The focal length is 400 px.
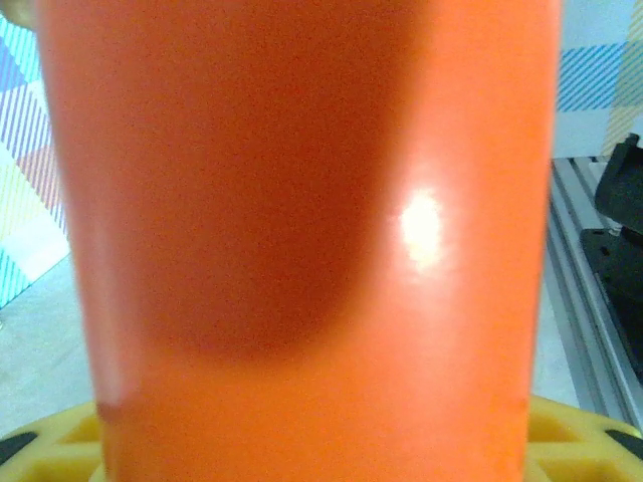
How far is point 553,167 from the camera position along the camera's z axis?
0.61 m

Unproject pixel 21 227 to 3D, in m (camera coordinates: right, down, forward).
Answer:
(-0.447, -0.023, 0.593)

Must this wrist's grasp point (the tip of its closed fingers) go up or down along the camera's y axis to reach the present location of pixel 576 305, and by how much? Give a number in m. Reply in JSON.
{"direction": "down", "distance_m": 0.027}

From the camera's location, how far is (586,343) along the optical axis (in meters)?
0.35

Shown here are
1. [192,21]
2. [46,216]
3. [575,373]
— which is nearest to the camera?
[192,21]

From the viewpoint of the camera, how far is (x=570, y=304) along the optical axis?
1.270 ft

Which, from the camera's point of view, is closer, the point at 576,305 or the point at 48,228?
the point at 576,305

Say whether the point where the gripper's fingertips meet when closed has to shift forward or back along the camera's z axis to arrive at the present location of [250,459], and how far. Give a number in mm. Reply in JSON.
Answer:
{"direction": "back", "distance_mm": 44}

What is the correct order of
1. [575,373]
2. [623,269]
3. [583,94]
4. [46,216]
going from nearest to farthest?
[575,373] < [623,269] < [583,94] < [46,216]

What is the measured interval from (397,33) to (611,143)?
2.361ft

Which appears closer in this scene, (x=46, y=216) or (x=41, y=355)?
(x=41, y=355)

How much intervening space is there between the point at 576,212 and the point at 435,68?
0.56 m

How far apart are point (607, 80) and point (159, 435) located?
707mm

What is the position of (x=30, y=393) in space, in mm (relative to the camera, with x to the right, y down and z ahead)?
(-304, 161, 417)

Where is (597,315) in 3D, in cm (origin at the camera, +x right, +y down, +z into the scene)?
(26.4, 6.9, 36.6)

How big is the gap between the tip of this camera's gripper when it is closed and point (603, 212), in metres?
0.35

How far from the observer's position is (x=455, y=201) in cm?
4.6

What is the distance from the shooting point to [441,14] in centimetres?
4.1

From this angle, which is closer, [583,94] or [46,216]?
[583,94]

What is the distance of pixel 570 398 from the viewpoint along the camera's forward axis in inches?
12.13

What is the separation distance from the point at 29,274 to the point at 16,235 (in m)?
0.06

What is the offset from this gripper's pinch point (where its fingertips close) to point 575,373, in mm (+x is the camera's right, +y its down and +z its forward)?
(216, 74, 234)

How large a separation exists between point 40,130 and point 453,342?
764mm

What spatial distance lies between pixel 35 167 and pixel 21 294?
0.20 metres

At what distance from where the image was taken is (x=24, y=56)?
0.61 meters

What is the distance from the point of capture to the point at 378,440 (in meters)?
0.05

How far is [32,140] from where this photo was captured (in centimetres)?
61.3
